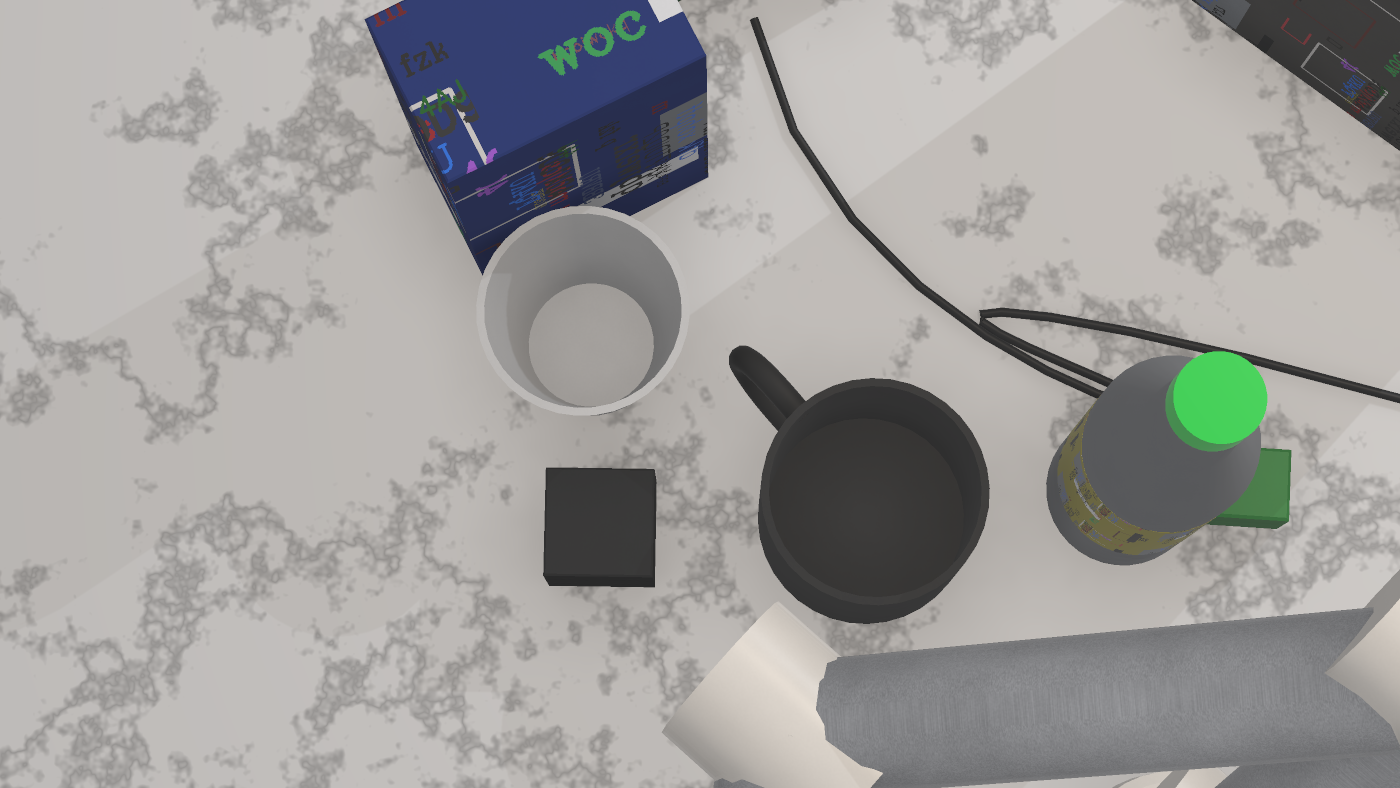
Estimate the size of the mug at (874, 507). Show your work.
Real size ≈ 9.4 cm
Edge pixels: (851, 380), (894, 619)
Size in the image = √((894 - 851)² + (619 - 380)²) = 243 px
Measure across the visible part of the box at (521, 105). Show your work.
Real size ≈ 10.3 cm
Edge pixels: (419, 148), (694, 34)
Size in the image = √((694 - 419)² + (148 - 34)²) = 298 px
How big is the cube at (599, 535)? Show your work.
Real size ≈ 4.5 cm
Edge pixels: (598, 586), (601, 468)
Size in the image = √((601 - 598)² + (586 - 468)²) = 118 px
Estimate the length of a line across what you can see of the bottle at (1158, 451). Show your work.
Real size ≈ 5.8 cm
Edge pixels: (1101, 395), (1220, 513)
Size in the image = √((1220 - 1101)² + (513 - 395)²) = 168 px
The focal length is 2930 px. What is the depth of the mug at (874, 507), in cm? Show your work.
Depth = focal length × real size / size in the image = 2930 × 9.4 / 243 = 113.3 cm
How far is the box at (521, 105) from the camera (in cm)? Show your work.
Depth = focal length × real size / size in the image = 2930 × 10.3 / 298 = 101.3 cm
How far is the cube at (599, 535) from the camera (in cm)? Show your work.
Depth = focal length × real size / size in the image = 2930 × 4.5 / 118 = 111.7 cm
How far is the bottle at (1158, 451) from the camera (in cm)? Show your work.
Depth = focal length × real size / size in the image = 2930 × 5.8 / 168 = 101.2 cm
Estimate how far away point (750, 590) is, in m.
1.156
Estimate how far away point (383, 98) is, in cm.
118.9
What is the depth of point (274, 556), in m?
1.159
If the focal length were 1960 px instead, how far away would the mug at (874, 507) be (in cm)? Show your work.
Depth = focal length × real size / size in the image = 1960 × 9.4 / 243 = 75.8 cm
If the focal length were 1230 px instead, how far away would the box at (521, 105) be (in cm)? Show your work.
Depth = focal length × real size / size in the image = 1230 × 10.3 / 298 = 42.5 cm
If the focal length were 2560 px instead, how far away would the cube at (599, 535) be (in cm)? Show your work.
Depth = focal length × real size / size in the image = 2560 × 4.5 / 118 = 97.6 cm
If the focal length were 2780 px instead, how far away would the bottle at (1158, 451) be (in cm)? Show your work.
Depth = focal length × real size / size in the image = 2780 × 5.8 / 168 = 96.0 cm
